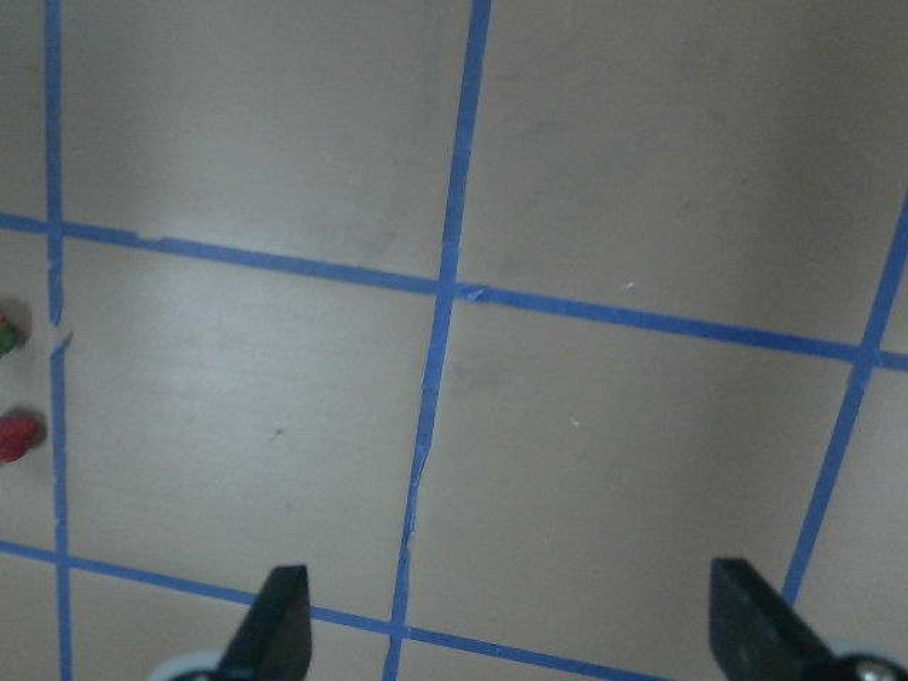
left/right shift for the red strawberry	29.8 cm left.
